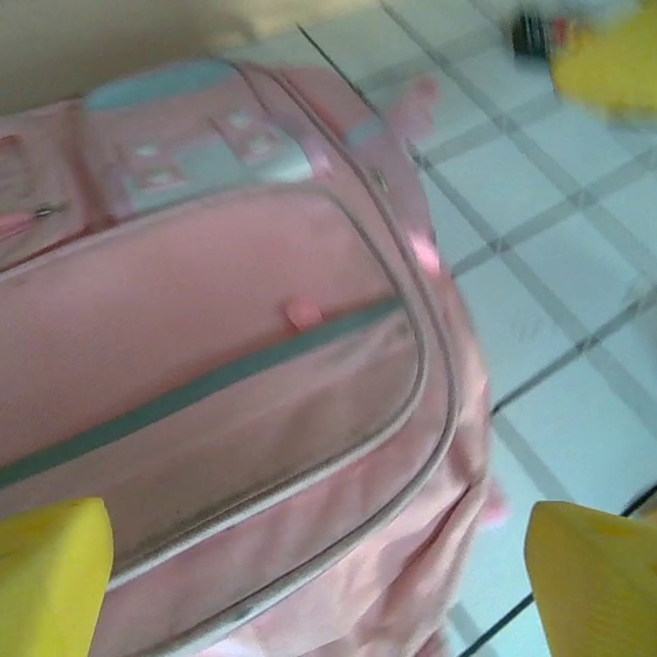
How far does the hand need to go straight ahead to be even with the bag at <164, 297>? (Unit: cm) Number only.
15.5
Does the bag at <164, 297> appear on the left or right relative to the tool tip?
left
